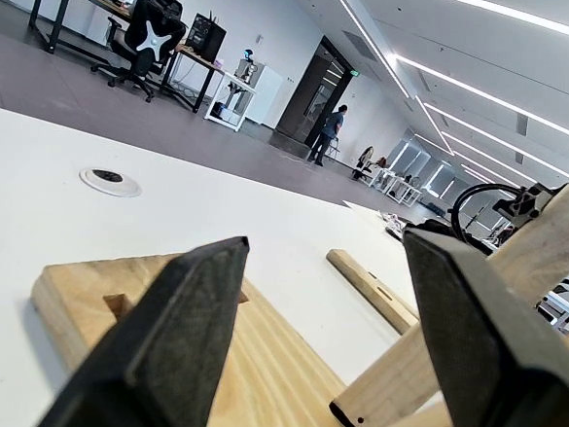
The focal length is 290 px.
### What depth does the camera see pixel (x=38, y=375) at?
0.166 metres, roughly.

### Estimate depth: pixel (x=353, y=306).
Estimated at 0.419 metres.

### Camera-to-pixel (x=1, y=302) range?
It's roughly 0.189 metres from the lens.

